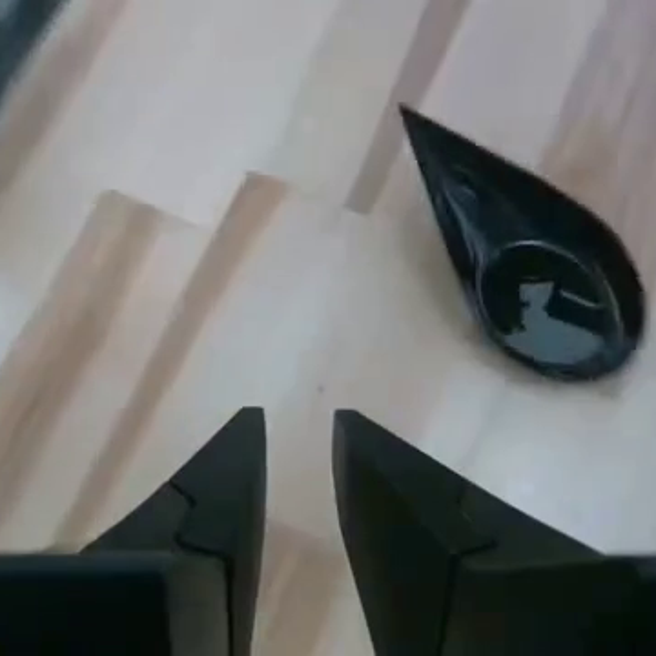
For the TCP to aim directly at the teardrop plate at (x=533, y=274), the required in-plane correction is 7.6 cm right and 1.0 cm up.
Ignoring sideways offset, the teardrop plate at (x=533, y=274) is ahead of the fingertips along the approach axis by 7.6 cm.
